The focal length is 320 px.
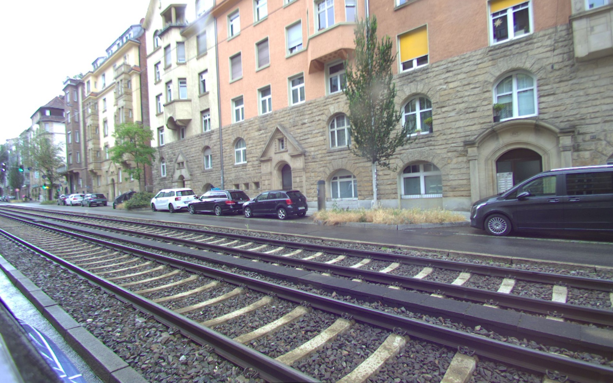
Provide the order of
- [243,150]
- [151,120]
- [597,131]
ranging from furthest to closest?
[151,120] → [243,150] → [597,131]

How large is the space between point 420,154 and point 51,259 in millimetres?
14552

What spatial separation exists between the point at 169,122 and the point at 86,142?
2454 cm

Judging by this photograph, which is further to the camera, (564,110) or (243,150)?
(243,150)

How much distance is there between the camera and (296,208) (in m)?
15.5

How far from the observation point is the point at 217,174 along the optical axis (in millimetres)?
26659

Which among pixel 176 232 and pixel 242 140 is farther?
pixel 242 140

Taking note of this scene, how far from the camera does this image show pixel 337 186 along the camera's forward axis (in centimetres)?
1935

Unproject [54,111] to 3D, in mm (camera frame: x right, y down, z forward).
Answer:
(-53819, -16702, 69323)

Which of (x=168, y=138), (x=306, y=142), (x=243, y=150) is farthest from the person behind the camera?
(x=168, y=138)

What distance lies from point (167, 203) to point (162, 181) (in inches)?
471

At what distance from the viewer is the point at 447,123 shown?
14.7m

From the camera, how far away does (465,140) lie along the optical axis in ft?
46.7

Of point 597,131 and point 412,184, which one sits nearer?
point 597,131

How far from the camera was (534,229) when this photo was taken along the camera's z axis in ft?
29.3

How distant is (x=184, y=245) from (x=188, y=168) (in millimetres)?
21762

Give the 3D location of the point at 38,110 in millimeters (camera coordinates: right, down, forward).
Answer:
(-56757, -16689, 68759)

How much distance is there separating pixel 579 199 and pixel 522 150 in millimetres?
5872

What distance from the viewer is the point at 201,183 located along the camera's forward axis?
93.0 feet

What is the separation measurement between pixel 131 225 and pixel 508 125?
17366mm

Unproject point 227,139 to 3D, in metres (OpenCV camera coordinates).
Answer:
(-5.98, -4.00, 25.63)

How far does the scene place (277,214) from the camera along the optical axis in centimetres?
1581

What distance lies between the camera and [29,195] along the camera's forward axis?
79.2 metres
